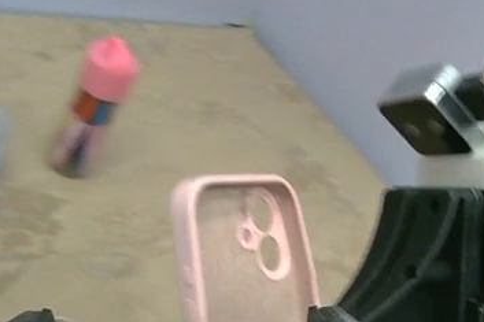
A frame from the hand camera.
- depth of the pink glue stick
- 18.0 in.
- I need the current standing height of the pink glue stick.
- 5.0 in.
